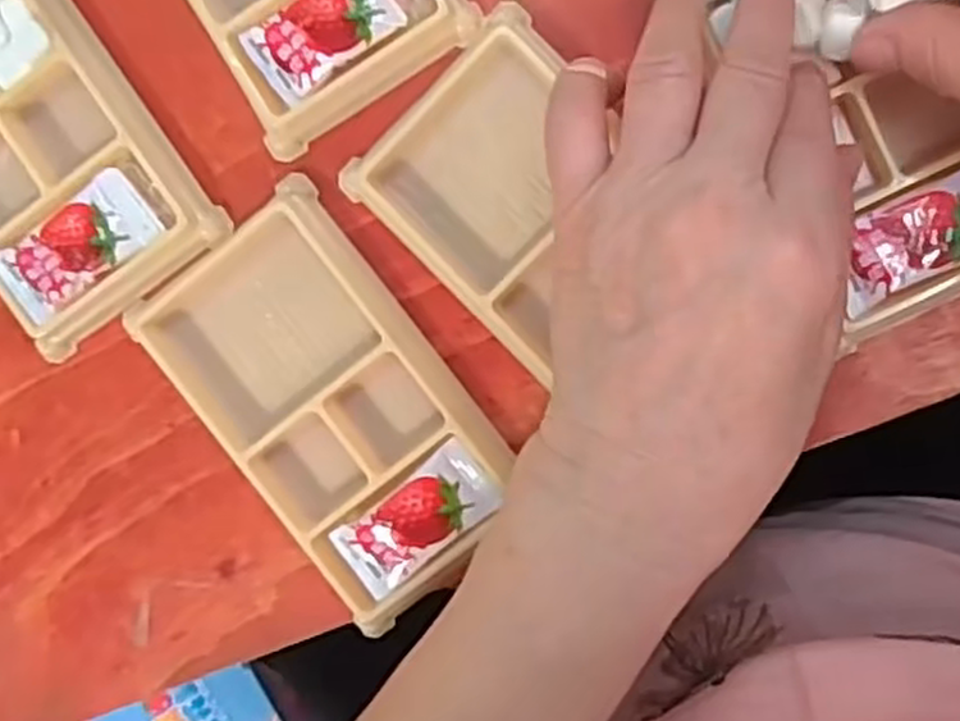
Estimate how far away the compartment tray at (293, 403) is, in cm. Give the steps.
Endpoints: (209, 251), (456, 571)
True size ≈ 13.5 cm
Size in pixels = √((456 − 209)² + (571 − 251)²) = 404 px
Focal length ≈ 940 px
Distance from the camera = focal length × true size ÷ size in pixels = 940 × 13.5 ÷ 404 = 31.4 cm
